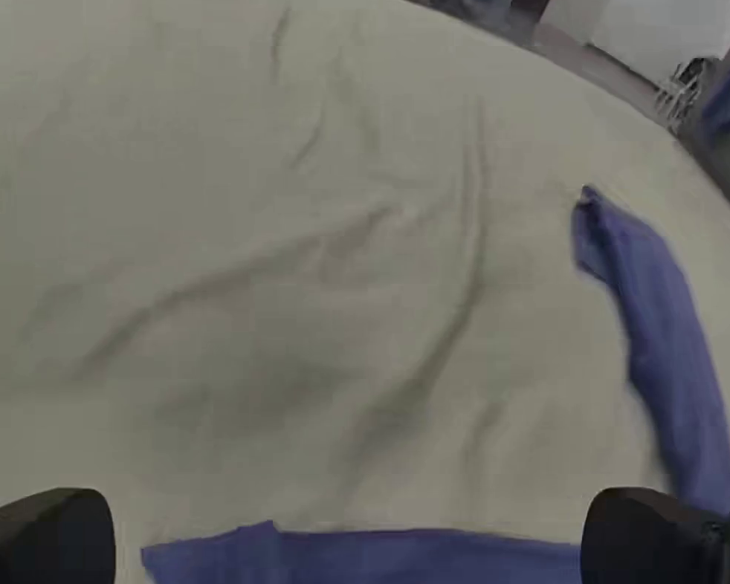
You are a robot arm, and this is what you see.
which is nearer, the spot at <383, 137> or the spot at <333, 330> the spot at <333, 330>
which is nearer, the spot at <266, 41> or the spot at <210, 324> the spot at <210, 324>
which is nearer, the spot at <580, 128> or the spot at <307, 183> the spot at <307, 183>
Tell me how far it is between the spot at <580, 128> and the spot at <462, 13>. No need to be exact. 392 cm
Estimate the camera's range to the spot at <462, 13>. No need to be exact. 367 cm
